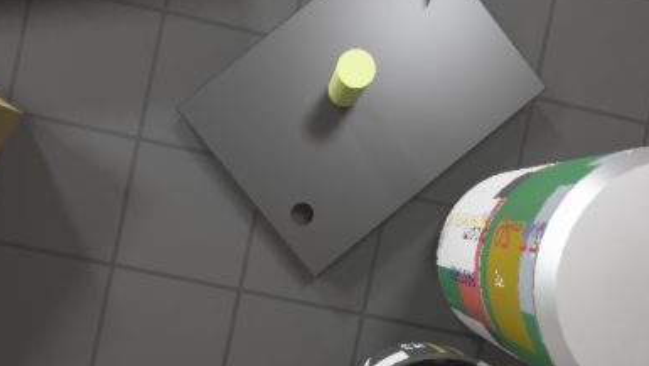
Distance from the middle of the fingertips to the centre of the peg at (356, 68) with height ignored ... 112 mm
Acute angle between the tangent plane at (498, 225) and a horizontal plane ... 90°
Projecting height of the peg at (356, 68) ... 38 mm
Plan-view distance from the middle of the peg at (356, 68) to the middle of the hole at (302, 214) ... 51 mm
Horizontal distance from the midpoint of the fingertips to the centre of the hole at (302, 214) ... 62 mm
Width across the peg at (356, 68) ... 13 mm
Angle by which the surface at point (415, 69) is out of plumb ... 90°
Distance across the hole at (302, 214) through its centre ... 9 mm
